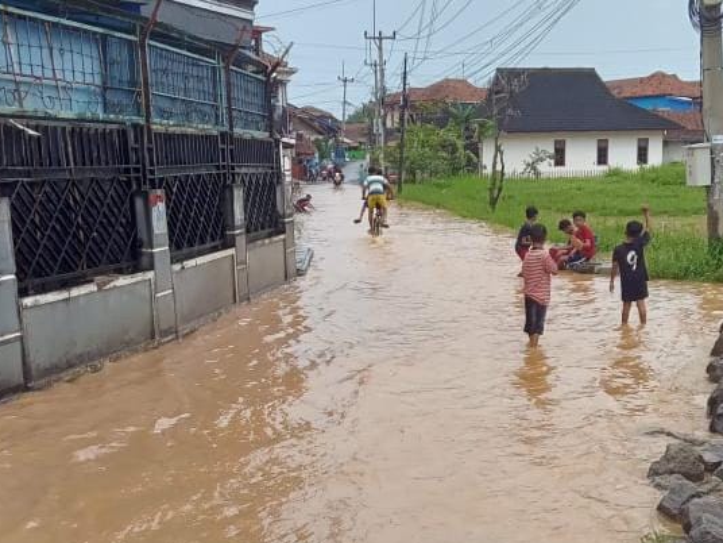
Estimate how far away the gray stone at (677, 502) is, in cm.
575.4
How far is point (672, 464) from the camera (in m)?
6.30
